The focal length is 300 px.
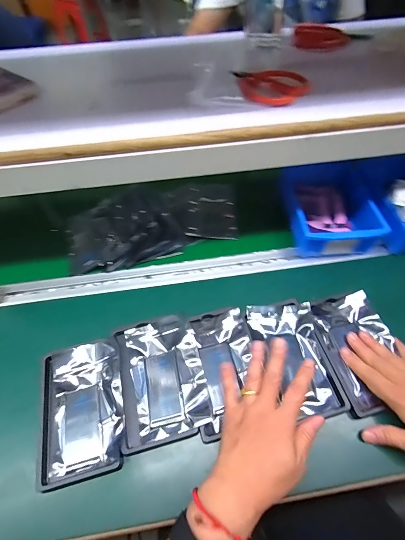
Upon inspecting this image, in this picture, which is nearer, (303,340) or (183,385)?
(183,385)

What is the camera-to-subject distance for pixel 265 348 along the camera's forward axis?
1.162 ft

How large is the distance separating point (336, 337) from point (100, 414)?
33.3 centimetres

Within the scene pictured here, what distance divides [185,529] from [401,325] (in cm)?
59.9

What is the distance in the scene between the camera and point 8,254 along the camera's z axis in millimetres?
570

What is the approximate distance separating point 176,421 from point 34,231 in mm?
462

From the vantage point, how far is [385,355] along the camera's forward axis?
39.4cm

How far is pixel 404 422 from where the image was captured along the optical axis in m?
0.34

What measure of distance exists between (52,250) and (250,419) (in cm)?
50.9

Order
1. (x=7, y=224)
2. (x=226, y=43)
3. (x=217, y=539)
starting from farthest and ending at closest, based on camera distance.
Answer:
(x=7, y=224), (x=226, y=43), (x=217, y=539)

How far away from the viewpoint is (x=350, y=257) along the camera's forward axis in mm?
510

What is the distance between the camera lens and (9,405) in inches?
28.89

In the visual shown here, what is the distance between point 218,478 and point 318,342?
8.62 inches

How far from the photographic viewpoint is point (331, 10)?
2.789ft

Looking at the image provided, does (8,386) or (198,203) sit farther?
(8,386)

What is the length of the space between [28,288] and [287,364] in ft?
1.38

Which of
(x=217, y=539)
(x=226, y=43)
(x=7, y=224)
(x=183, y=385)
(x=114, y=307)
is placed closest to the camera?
(x=217, y=539)

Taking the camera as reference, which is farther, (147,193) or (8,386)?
(8,386)

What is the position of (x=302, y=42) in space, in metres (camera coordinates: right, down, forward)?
(0.162, -0.369, 0.481)

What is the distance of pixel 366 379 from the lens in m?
0.38

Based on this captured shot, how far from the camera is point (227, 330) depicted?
0.43 metres

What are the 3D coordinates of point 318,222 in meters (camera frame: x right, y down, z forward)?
(0.208, -0.085, 0.532)

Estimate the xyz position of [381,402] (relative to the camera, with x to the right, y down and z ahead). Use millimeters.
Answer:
(220, 163, 364)
